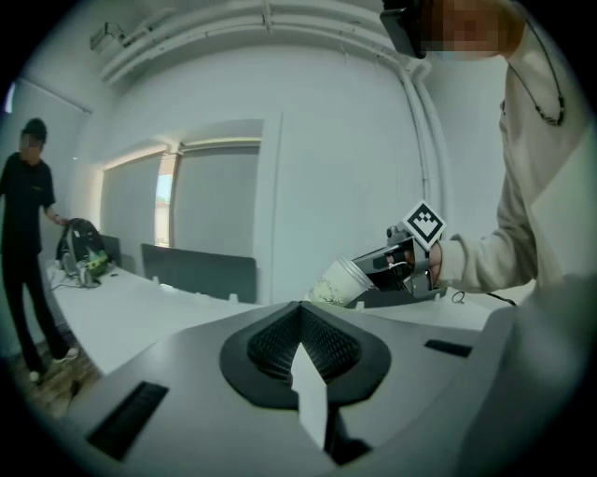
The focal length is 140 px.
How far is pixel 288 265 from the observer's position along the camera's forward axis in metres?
0.763

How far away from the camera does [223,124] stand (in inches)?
29.11

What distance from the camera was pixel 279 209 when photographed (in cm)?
75.6

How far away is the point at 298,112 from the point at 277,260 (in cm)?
93.7

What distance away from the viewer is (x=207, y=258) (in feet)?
2.096

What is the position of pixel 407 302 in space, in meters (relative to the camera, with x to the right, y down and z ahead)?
(0.615, 0.377, 0.640)

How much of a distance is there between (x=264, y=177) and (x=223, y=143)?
42.0 cm

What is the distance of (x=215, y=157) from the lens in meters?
0.814

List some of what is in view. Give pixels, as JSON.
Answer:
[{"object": "backpack", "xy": [80, 249]}]

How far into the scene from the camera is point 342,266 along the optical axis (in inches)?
7.79

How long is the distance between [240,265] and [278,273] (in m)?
0.218

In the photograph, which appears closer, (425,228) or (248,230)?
(425,228)

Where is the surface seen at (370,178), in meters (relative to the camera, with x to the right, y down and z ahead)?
(0.429, -0.345, 0.752)

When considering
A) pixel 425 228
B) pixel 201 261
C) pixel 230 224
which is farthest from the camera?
pixel 230 224

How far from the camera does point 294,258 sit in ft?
2.510

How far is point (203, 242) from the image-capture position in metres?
0.838

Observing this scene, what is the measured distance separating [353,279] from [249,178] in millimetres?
820

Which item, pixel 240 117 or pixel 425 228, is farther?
pixel 240 117
